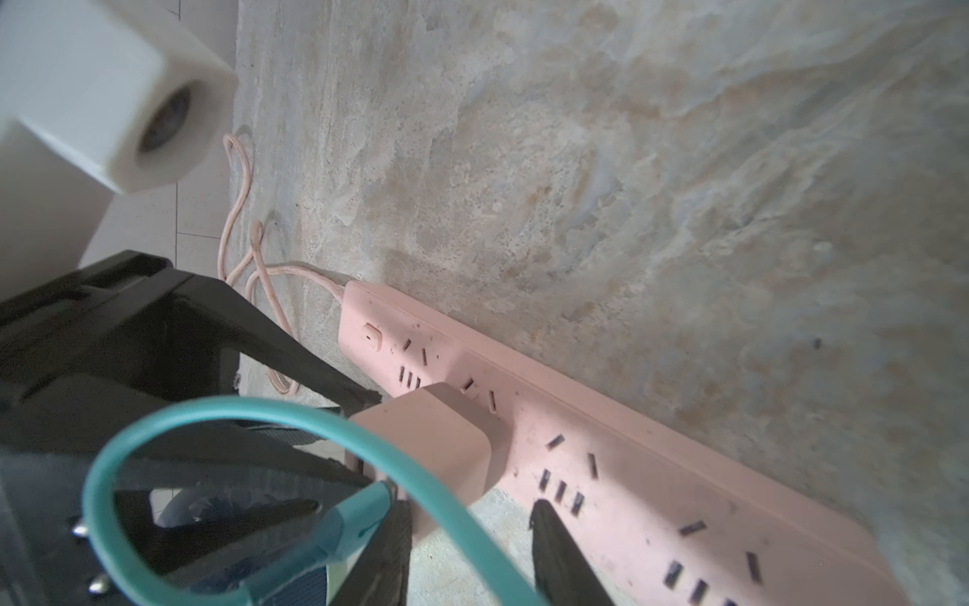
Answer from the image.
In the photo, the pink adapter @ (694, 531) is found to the right of the gripper.
